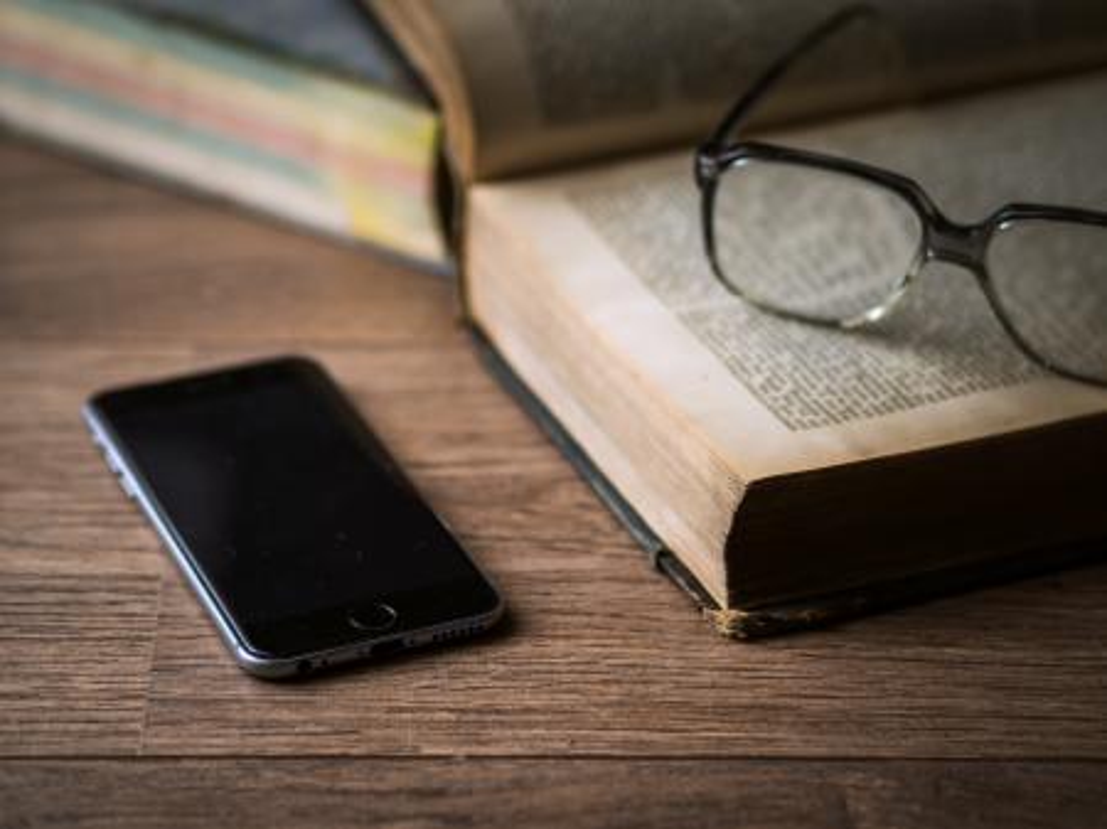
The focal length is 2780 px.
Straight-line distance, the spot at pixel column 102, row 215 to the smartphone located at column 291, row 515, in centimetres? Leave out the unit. 20.6
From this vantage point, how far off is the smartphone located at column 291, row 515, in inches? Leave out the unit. 29.0
